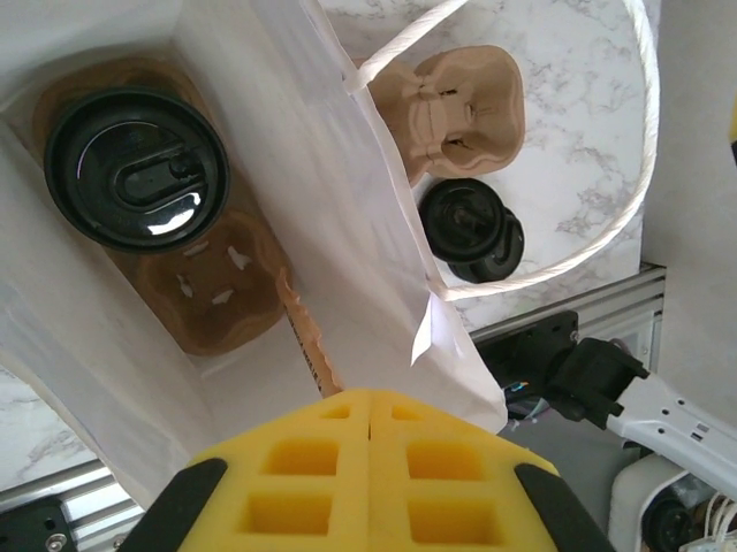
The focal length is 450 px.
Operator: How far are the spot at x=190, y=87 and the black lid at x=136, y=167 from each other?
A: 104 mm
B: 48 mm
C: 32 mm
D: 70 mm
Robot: A
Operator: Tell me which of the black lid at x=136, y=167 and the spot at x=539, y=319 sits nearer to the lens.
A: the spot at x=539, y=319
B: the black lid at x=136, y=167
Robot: B
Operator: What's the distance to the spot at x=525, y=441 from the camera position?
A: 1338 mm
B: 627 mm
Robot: B
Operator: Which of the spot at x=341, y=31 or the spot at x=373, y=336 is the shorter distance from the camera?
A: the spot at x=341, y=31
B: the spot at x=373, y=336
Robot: B
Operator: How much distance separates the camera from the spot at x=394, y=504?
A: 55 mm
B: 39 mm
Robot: A
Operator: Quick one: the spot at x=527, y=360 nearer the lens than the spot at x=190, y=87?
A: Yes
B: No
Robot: B
